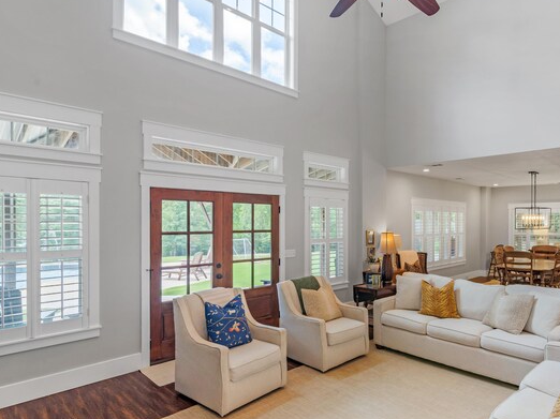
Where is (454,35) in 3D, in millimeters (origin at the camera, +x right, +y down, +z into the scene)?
(2873, -2852, 6035)

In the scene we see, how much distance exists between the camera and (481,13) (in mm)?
5730

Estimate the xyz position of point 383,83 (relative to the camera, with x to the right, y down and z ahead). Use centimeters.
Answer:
(197, -239, 700)

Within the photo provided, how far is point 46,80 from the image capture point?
141 inches

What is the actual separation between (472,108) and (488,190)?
5611 mm

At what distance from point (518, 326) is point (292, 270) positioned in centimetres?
299

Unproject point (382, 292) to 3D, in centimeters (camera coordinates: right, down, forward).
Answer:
(152, 123, 534)

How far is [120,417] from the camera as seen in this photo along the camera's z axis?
3033 millimetres

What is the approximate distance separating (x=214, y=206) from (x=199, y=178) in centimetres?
40

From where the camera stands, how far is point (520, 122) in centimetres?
526

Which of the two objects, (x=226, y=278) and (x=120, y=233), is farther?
(x=226, y=278)

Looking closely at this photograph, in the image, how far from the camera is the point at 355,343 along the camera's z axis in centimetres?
409

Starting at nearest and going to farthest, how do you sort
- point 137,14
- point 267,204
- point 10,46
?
point 10,46, point 137,14, point 267,204

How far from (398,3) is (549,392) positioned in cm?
649

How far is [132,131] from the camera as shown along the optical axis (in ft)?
13.3

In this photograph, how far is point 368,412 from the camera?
9.82 feet

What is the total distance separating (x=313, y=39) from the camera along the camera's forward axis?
232 inches

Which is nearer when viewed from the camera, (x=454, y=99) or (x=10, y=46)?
(x=10, y=46)

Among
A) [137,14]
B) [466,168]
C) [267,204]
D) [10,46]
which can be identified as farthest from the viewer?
[466,168]

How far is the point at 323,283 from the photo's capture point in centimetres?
456

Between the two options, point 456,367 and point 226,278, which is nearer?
point 456,367

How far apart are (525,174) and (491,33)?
3267mm

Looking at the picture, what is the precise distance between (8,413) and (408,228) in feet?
22.7
